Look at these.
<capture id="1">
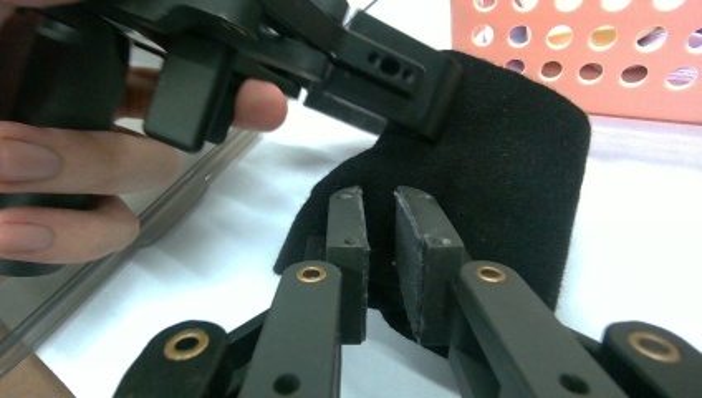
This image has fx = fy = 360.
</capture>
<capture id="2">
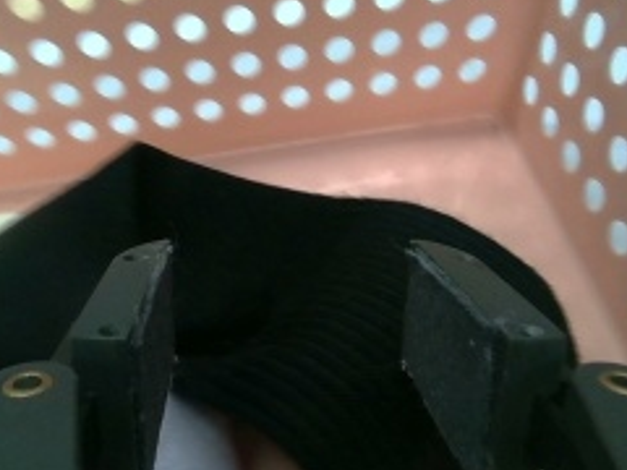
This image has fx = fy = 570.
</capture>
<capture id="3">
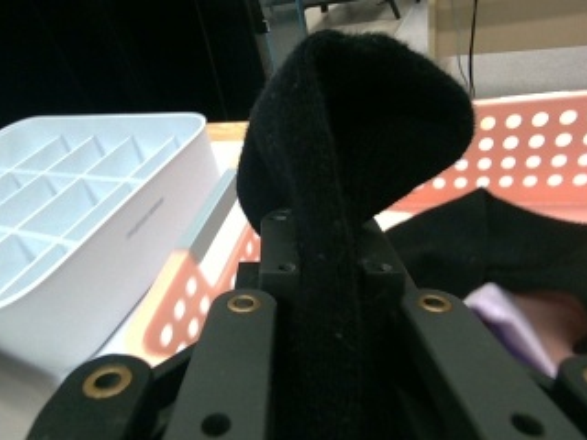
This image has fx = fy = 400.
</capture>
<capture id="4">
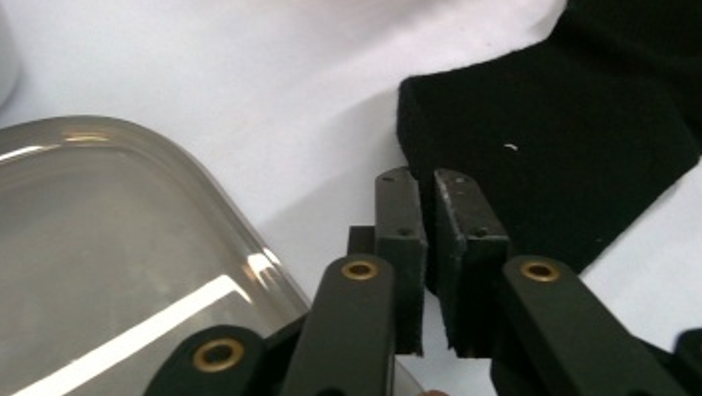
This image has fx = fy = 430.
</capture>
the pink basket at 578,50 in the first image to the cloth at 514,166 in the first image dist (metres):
0.087
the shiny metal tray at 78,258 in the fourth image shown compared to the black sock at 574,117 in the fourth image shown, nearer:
shiny metal tray
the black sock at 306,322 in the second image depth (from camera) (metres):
0.116
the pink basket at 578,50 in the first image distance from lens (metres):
0.144
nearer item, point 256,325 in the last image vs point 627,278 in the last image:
point 256,325 in the last image
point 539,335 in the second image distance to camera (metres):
0.072
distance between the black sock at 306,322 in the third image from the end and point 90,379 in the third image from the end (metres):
0.055
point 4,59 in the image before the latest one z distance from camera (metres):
1.098
